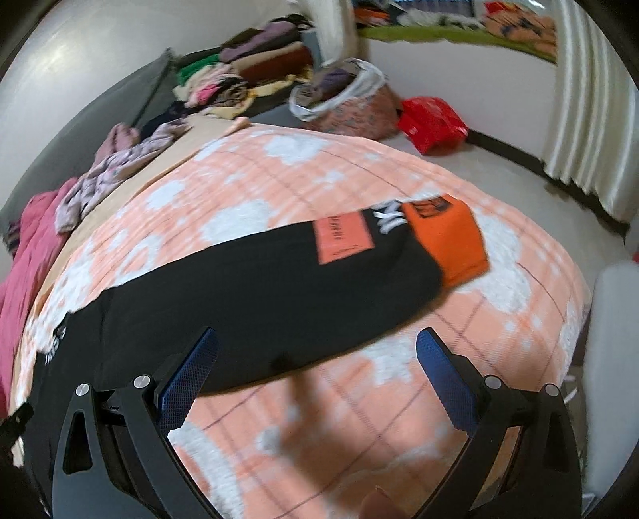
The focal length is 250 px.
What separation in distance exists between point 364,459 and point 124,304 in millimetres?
262

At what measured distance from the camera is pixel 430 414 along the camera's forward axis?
10.4 cm

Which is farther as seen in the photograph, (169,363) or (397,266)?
(397,266)

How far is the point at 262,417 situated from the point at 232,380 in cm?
3.1

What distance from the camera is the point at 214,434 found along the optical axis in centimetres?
11.7

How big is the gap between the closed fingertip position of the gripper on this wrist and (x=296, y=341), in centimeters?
2.3

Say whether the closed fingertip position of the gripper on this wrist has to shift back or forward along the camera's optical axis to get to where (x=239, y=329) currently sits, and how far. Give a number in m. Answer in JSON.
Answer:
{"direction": "forward", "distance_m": 0.025}

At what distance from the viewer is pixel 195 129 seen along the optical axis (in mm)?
740

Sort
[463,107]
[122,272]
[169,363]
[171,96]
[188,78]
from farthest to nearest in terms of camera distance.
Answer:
1. [171,96]
2. [188,78]
3. [463,107]
4. [122,272]
5. [169,363]

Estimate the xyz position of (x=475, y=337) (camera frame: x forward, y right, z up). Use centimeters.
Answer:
(12.3, 9.7, -4.6)

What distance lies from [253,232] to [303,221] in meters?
0.050

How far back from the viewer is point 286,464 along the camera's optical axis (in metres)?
0.102

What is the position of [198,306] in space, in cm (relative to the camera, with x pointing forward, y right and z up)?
(17.2, -9.2, -3.4)

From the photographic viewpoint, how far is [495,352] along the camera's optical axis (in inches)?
4.41

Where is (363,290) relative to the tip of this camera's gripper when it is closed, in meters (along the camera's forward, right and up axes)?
(0.027, 0.028, 0.018)

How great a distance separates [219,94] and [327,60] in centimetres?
71.5

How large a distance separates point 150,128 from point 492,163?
2.158m

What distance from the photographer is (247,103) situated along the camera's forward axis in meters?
1.192

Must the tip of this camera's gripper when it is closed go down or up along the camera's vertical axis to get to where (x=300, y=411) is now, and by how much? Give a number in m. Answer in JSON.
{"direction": "down", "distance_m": 0.049}

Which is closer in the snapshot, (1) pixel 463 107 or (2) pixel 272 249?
(2) pixel 272 249

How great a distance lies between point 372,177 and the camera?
0.785ft

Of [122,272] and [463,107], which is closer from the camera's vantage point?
[122,272]

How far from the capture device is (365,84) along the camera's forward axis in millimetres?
1013

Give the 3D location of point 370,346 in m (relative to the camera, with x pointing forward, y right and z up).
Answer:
(0.140, 0.032, -0.051)

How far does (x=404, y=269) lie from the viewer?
15.3 centimetres

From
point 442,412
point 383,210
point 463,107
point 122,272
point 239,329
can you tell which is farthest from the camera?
point 463,107

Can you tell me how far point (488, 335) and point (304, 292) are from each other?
0.126 metres
